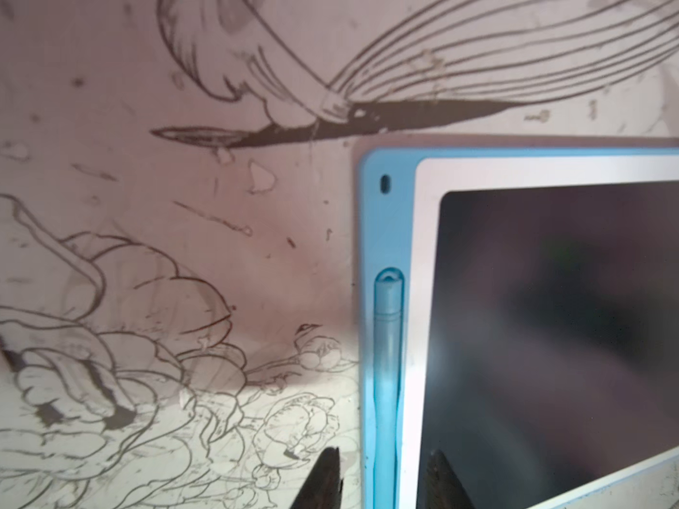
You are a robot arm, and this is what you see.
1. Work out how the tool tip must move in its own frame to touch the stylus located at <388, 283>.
0.1 cm to the right; 4.2 cm up; 2.9 cm forward
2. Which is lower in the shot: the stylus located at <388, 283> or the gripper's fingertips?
the gripper's fingertips
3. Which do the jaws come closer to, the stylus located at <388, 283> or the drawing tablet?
stylus
